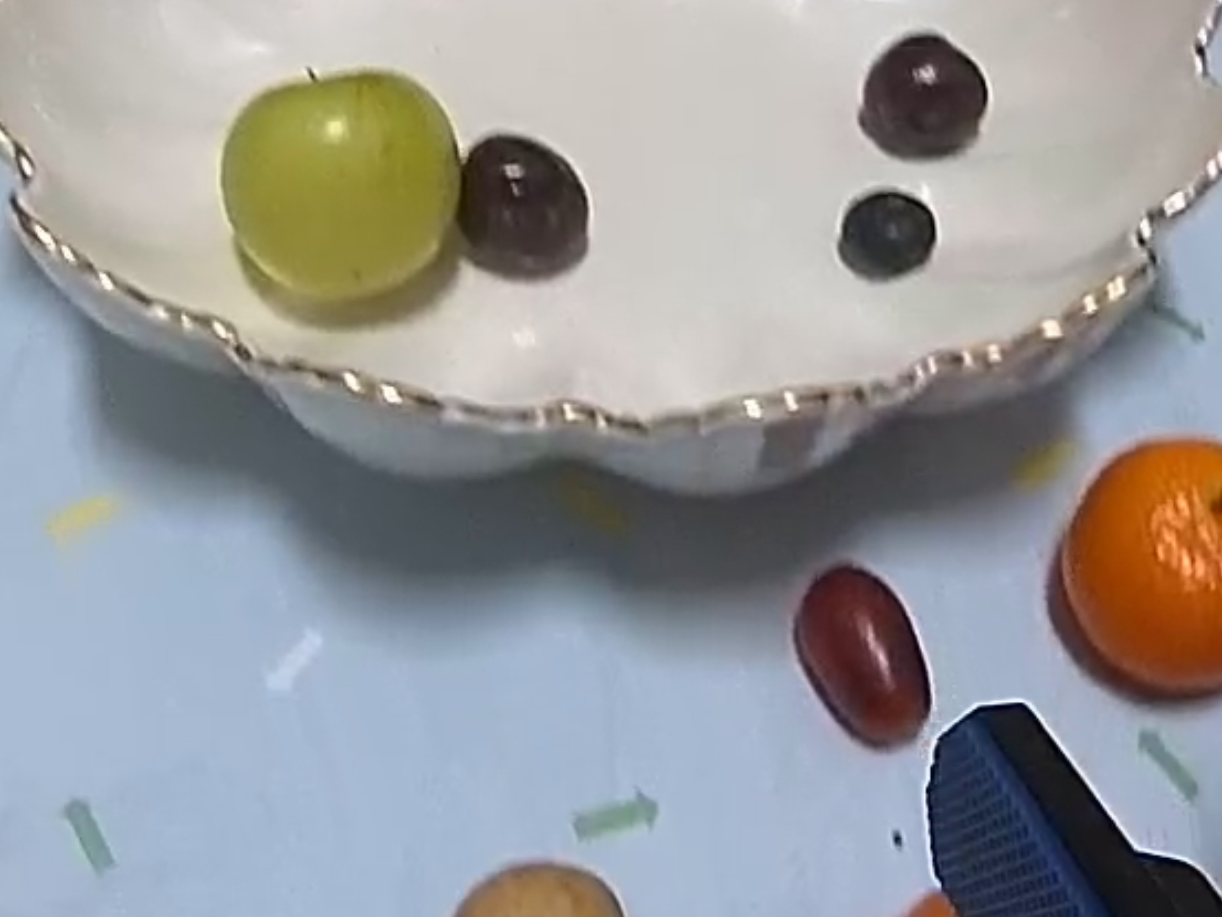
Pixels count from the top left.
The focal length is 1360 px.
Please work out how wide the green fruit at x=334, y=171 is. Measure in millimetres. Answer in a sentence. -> A grasp on the green fruit at x=334, y=171 requires a jaw opening of about 46 mm.
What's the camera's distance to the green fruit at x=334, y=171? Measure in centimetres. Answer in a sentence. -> The green fruit at x=334, y=171 is at a depth of 25.6 cm.
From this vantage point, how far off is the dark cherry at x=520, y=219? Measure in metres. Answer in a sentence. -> In camera coordinates, the dark cherry at x=520, y=219 has a depth of 0.278 m.
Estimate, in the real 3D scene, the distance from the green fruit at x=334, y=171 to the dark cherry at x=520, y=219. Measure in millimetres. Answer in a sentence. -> From the green fruit at x=334, y=171 to the dark cherry at x=520, y=219 it is 43 mm.
